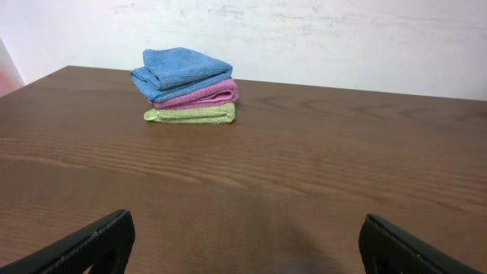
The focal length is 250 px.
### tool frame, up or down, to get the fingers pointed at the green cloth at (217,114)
down

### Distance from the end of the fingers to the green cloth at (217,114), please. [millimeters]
348 millimeters

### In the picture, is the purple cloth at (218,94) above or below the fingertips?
above

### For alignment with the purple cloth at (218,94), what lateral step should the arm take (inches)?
1.9 inches to the left

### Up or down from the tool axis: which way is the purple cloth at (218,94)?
down

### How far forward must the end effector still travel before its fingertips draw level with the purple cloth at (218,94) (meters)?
0.368 meters

